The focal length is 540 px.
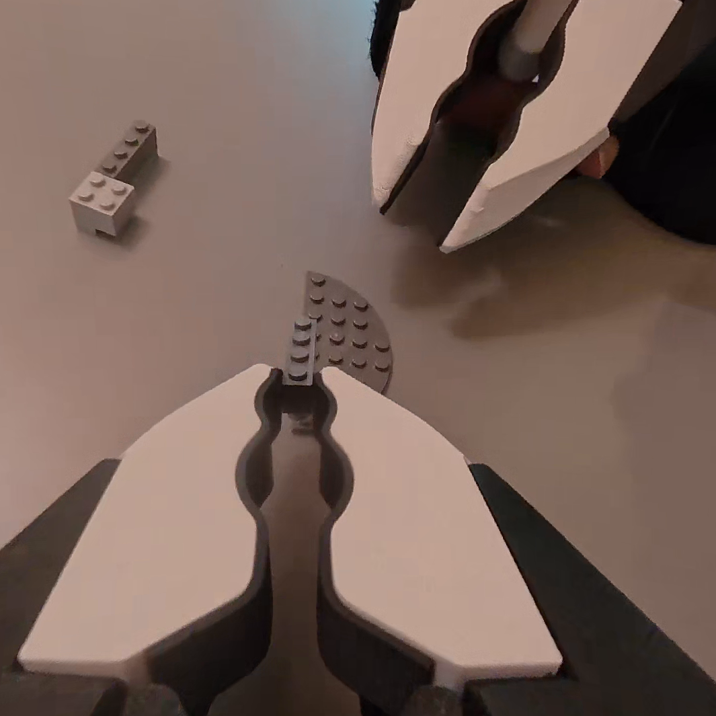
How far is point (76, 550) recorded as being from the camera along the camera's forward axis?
0.070 m

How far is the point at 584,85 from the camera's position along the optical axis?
17.6 centimetres

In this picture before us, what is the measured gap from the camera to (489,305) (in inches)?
8.66

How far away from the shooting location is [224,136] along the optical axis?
23.4 cm

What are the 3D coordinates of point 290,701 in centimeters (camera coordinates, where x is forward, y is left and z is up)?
(12.8, 1.8, -8.9)

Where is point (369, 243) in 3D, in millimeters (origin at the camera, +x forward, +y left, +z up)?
(222, -2, 43)

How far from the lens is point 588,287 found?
23.9 centimetres

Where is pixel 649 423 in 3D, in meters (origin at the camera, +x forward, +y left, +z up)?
(0.208, -0.104, -0.026)

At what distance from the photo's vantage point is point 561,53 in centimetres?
17.8

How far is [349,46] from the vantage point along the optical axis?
0.291m

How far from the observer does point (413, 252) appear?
0.225 m

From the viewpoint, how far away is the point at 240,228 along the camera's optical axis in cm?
20.9
